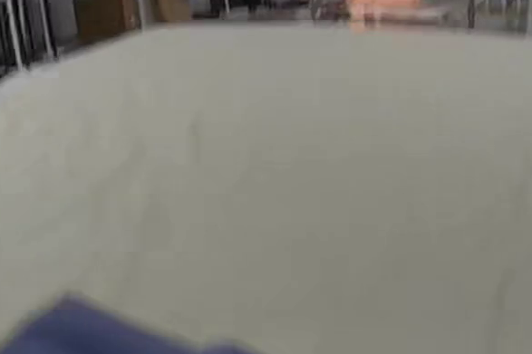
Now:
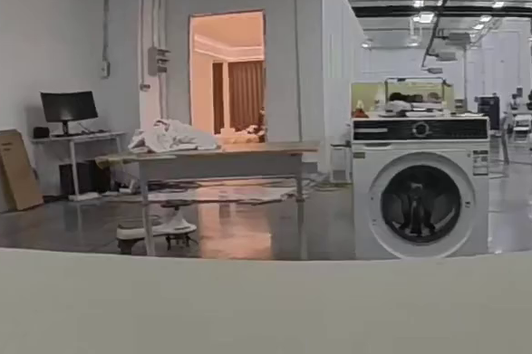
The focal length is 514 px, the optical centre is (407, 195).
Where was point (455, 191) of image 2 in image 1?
out of view
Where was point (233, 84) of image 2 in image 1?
out of view
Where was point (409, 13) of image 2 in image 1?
out of view
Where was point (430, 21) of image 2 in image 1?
out of view
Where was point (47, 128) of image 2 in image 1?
out of view
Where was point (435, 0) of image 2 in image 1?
out of view
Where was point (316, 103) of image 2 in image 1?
out of view
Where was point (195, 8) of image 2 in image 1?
out of view
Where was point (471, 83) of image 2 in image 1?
out of view
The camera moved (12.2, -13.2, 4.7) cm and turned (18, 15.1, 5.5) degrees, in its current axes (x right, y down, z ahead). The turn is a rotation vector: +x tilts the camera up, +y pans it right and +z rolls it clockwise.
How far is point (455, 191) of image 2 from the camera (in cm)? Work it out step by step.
In image 1: out of view, so can't triangulate
Depth: about 223.6 cm
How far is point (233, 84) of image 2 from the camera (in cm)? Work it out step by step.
In image 1: out of view, so can't triangulate
Depth: about 741.7 cm
